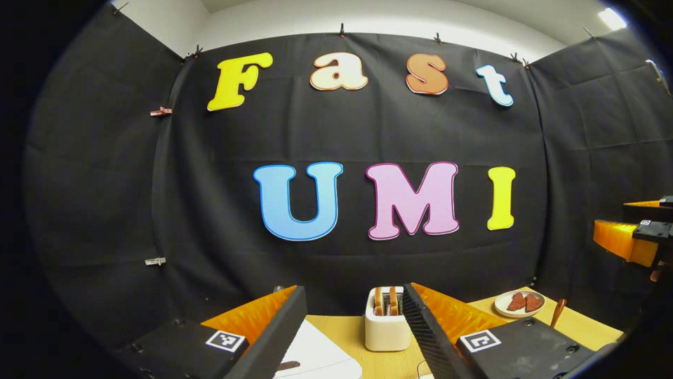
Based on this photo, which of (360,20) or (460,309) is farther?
(360,20)

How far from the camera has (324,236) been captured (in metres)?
0.776

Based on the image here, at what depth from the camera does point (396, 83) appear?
79.6 cm

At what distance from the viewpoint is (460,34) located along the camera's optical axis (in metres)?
0.790

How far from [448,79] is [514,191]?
62.9 cm

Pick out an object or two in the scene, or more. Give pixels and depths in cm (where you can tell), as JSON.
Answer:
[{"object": "light wooden worktop", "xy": [385, 377]}, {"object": "small white toaster", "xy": [387, 328], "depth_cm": 44.8}, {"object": "closed white rice cooker", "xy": [316, 374]}]

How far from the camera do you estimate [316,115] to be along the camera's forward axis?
80.4cm

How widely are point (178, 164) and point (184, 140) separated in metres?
0.121

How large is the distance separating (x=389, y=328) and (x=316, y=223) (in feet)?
1.520

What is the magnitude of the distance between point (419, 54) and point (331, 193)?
31.82 inches

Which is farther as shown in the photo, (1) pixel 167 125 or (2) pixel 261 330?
(1) pixel 167 125

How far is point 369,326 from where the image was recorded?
1.549 ft

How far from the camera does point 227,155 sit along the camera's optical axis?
805mm

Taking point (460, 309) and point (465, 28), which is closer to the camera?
point (460, 309)

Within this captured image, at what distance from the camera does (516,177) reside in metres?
0.748

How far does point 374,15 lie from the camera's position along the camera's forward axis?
2.702ft

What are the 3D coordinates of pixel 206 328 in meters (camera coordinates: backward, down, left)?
(-0.069, 0.070, 0.059)

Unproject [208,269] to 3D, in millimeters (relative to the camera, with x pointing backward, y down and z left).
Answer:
(-777, 378, 539)
